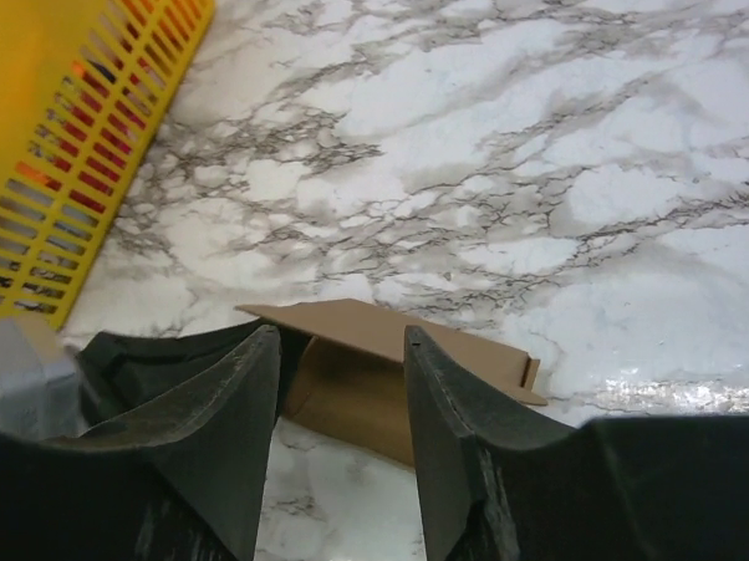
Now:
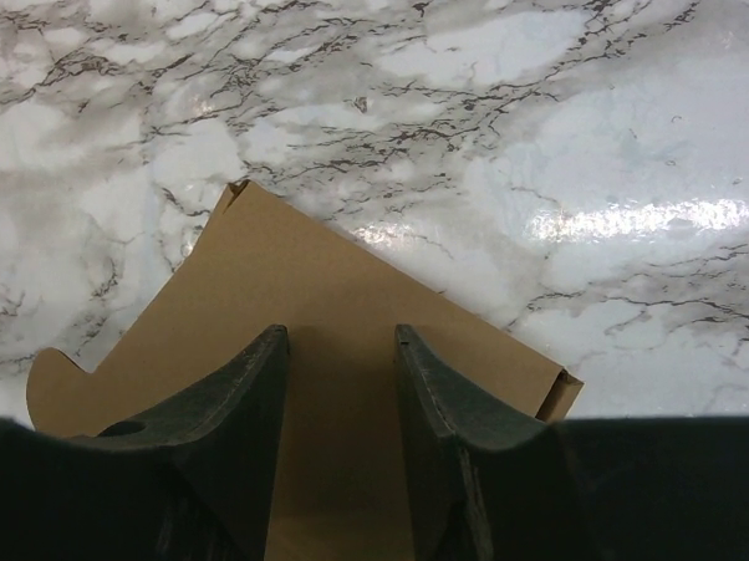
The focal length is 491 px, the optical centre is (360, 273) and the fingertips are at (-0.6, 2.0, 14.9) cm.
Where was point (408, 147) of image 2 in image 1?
[472, 303]
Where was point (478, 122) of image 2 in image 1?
[514, 293]
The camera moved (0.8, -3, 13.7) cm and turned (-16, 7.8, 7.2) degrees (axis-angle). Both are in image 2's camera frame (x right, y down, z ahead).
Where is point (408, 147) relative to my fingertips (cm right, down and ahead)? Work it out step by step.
Same point in image 1: (472, 303)
Lens distortion: small
With the camera's turn undone = (472, 303) rotated by (16, -7.8, -7.2) degrees = (399, 155)
Shift in x = 399 - 408 = -9 px, too small to triangulate
Estimated depth: about 18.7 cm
Right of the camera = (x - centre x) * depth / focal length = (408 - 360) * 18.7 / 491 = 1.8 cm
Down from the camera = (y - centre y) * depth / focal length = (147 - 273) * 18.7 / 491 = -4.8 cm
From the fingertips = (right, down, depth) - fingertips = (1.8, -4.8, 18.7) - (-0.6, 2.0, 14.9) = (2.4, -6.8, 3.8) cm
Between the fingers? no
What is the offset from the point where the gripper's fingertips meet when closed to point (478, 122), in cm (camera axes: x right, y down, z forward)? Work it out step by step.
Same point in image 1: (514, 293)
Lens distortion: small
With the camera's turn undone = (514, 293) rotated by (16, -7.8, -7.2) degrees = (439, 140)
Shift in x = 439 - 478 = -39 px
Pixels from centre = 439 - 360 = 79 px
Depth = (focal length * move right - pixels from centre * move ahead) / shift = (491 * 0.8 - 79 * 13.7) / (-39) = (392.8 - 1082.3) / (-39) = -689.5 / (-39) = 17.7 cm
Right of the camera = (x - centre x) * depth / focal length = (478 - 360) * 17.7 / 491 = 4.3 cm
Down from the camera = (y - centre y) * depth / focal length = (122 - 273) * 17.7 / 491 = -5.4 cm
From the fingertips = (right, down, depth) - fingertips = (4.3, -5.4, 17.7) - (-0.6, 2.0, 14.9) = (4.9, -7.4, 2.8) cm
Between the fingers? no
